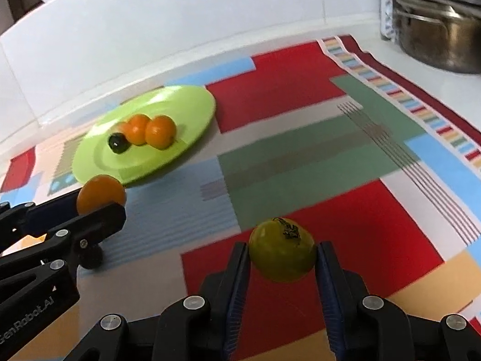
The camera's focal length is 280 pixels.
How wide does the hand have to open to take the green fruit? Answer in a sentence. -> Width-wise, the green fruit comes in at 26 mm.
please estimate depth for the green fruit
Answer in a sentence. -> By my estimate, the green fruit is 109 mm from the camera.
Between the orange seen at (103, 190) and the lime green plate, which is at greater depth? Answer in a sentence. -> Of the orange seen at (103, 190) and the lime green plate, the camera is farther from the lime green plate.
